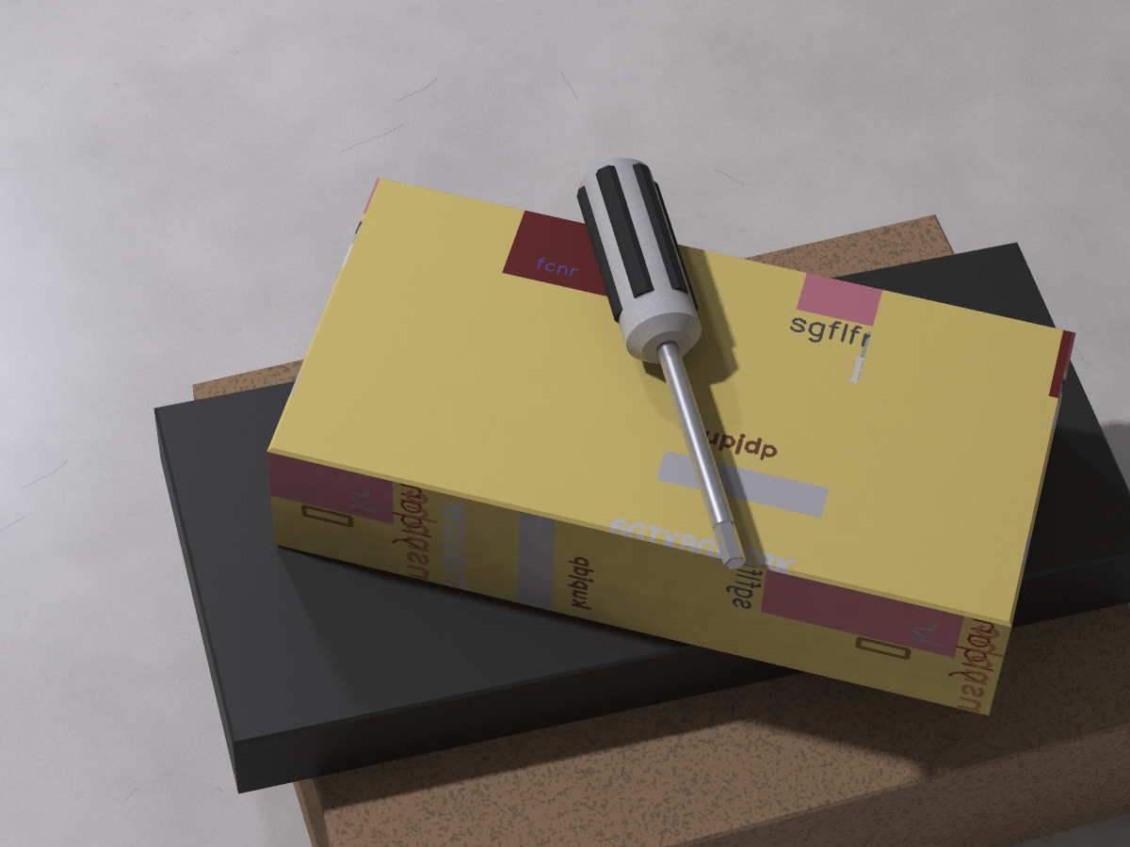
(1) Depth to the box at (x=585, y=472), please.
Solution: about 28.1 inches
(2) Depth to pixel (x=1056, y=41), please.
Solution: about 37.3 inches
(3) Depth to the screwdriver at (x=654, y=308), please.
Solution: about 28.3 inches
(4) Depth to pixel (x=892, y=417), please.
Solution: about 28.5 inches
(5) Depth to pixel (x=175, y=810), please.
Solution: about 30.8 inches
